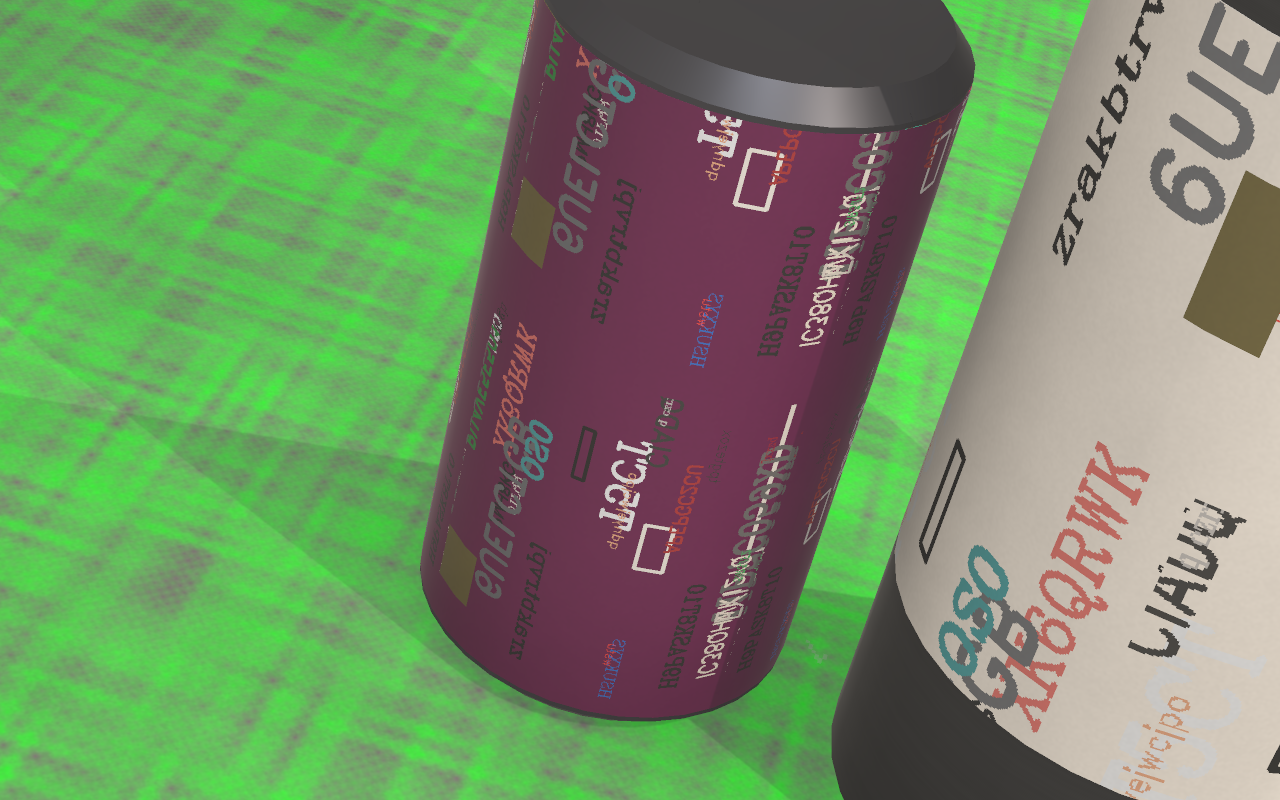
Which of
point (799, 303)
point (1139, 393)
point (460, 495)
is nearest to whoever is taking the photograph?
point (1139, 393)

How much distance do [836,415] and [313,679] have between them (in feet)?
0.319

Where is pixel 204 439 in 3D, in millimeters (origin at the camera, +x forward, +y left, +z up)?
(413, 80, -7)

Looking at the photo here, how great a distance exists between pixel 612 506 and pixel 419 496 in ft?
0.253

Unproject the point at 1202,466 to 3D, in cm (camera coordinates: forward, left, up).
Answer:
(29.7, -7.5, -0.9)

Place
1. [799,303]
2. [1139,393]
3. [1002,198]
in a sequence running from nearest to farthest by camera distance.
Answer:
1. [1139,393]
2. [799,303]
3. [1002,198]

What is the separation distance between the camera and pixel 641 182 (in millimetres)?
315

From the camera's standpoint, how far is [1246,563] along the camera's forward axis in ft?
0.990

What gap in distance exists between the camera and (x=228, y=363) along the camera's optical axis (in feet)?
1.421

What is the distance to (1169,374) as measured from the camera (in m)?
0.295

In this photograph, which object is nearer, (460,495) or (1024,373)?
(1024,373)

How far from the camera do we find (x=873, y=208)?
12.60 inches

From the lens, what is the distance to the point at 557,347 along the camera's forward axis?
336 mm

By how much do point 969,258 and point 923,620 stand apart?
0.198 meters

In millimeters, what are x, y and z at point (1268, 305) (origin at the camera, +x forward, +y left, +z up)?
(283, -79, 12)

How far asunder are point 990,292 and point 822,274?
0.091ft

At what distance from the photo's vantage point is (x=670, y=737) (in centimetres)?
37.5

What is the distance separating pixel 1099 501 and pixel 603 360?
7.5 cm

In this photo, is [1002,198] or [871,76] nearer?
[871,76]

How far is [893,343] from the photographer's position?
49.1 centimetres

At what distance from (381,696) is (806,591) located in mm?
88

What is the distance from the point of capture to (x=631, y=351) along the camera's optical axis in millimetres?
329
